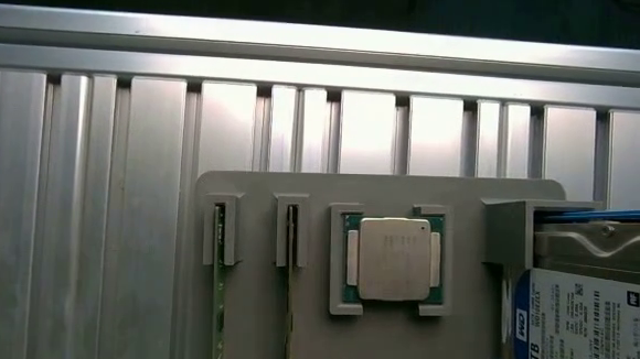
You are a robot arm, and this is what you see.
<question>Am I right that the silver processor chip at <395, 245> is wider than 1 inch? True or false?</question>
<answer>true</answer>
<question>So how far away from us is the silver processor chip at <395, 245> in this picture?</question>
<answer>9 inches</answer>
